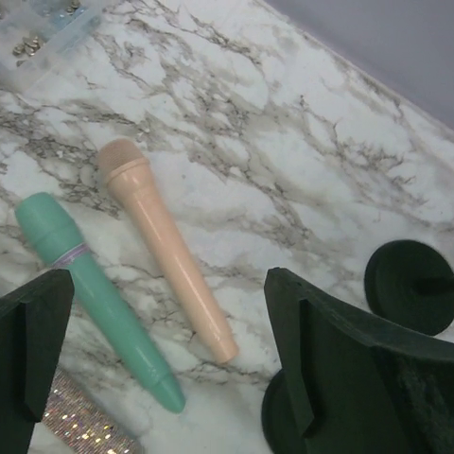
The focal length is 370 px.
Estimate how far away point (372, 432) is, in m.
0.07
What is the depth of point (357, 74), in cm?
46.7
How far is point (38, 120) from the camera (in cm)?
38.5
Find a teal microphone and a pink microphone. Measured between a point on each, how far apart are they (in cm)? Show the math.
Teal microphone: at (51, 231), depth ≈ 32.3 cm
Pink microphone: at (125, 167), depth ≈ 34.0 cm
Offset in the image plane ≈ 8.5 cm
Depth offset = 34.0 - 32.3 = 1.7 cm
Distance = √(offset in the image plane² + depth offset²) = √(8.5² + 1.7²) = 8.7 cm
